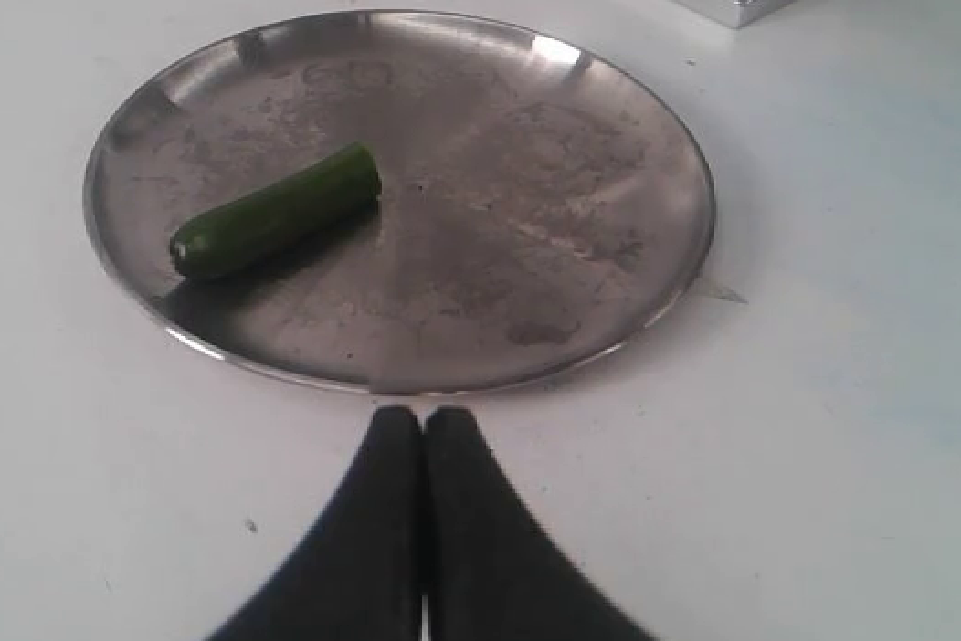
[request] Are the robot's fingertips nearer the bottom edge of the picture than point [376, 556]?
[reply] no
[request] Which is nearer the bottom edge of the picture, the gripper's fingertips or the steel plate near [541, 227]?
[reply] the gripper's fingertips
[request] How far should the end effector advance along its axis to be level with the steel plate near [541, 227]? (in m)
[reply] 0.25
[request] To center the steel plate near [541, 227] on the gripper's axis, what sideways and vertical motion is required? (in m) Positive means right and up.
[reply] [0.05, -0.06]
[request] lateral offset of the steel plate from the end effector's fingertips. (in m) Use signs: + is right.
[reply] 0.05
